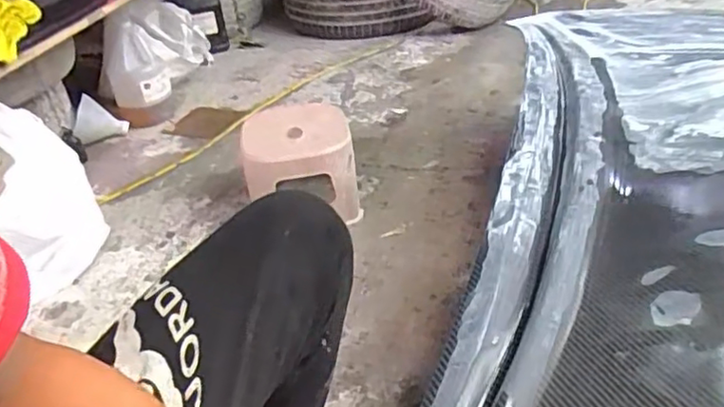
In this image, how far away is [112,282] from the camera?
4.048ft

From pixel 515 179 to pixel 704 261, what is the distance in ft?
0.89

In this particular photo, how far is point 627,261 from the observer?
623mm

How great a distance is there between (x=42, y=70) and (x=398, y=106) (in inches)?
36.23

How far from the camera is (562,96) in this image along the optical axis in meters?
1.00

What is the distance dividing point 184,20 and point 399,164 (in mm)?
973

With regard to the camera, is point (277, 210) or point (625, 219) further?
point (625, 219)

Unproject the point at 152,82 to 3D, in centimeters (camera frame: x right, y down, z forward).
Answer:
(-58.3, -33.9, 174.8)

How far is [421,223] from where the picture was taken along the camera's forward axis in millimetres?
1270

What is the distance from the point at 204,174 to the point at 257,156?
39.2cm

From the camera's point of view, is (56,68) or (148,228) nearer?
(148,228)

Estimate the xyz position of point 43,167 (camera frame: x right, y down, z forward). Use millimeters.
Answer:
(-640, -72, 1276)

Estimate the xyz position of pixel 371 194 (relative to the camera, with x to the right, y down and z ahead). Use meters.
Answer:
(0.024, -0.021, 1.385)

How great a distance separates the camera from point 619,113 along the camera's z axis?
2.920 feet

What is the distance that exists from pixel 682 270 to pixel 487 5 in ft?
5.57

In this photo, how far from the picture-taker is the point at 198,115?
1.86m

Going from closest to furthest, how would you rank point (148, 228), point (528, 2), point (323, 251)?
1. point (323, 251)
2. point (148, 228)
3. point (528, 2)

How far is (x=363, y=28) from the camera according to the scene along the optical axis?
2219mm

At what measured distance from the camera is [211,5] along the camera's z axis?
222.7cm

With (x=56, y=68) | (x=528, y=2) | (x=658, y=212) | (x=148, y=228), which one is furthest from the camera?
(x=528, y=2)

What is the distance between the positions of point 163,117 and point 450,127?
0.84 metres

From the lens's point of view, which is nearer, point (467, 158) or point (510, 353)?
point (510, 353)

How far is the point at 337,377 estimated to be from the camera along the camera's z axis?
3.114 feet
